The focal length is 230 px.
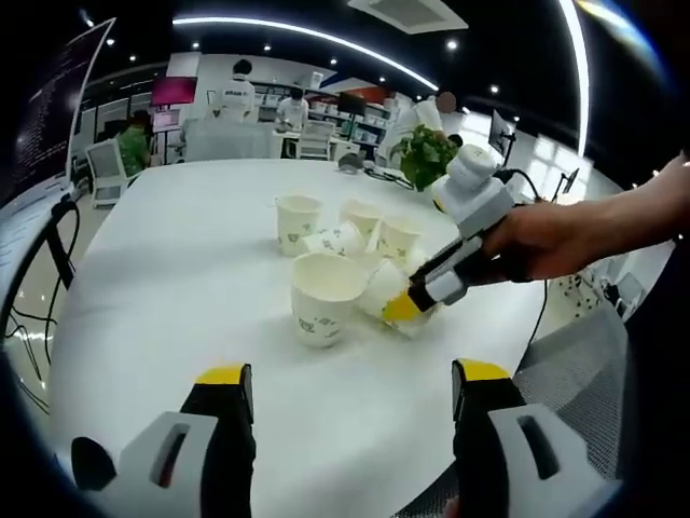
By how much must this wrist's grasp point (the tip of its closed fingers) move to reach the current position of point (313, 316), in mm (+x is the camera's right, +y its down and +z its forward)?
(-31, 2, 75)

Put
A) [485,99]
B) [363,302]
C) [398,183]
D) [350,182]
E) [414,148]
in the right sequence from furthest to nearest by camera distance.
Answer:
[485,99], [398,183], [350,182], [414,148], [363,302]

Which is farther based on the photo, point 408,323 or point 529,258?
point 408,323

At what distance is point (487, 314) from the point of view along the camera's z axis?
348mm

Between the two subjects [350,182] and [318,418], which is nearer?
[318,418]

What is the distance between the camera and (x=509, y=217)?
6.69 inches

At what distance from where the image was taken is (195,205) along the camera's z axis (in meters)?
0.451

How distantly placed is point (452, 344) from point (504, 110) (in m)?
6.050

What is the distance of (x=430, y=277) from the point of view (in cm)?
21.3

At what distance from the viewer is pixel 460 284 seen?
19.2cm

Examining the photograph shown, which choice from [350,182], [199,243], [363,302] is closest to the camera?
[363,302]

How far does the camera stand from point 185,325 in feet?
0.680

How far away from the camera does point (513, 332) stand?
0.315 m

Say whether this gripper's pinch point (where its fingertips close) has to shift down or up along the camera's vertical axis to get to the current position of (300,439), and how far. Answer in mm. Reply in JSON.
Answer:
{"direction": "down", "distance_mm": 106}

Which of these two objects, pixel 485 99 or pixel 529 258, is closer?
pixel 529 258

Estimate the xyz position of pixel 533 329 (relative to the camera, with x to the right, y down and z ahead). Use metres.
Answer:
(0.366, 0.142, 0.329)

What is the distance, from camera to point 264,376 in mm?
192

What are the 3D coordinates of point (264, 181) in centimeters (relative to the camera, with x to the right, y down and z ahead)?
(-27.9, -25.0, 67.6)

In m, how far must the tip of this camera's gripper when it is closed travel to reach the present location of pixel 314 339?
0.111

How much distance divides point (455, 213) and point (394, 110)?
20.755ft

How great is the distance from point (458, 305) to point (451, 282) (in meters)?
0.193

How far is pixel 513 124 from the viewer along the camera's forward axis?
3799 mm

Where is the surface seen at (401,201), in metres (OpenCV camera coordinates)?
(0.190, -0.213, 0.812)

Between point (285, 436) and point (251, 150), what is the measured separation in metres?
1.131

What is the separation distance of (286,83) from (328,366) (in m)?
5.726

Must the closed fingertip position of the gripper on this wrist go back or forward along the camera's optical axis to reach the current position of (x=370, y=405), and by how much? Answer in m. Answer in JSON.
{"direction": "forward", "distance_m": 0.066}

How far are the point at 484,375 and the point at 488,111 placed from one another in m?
6.441
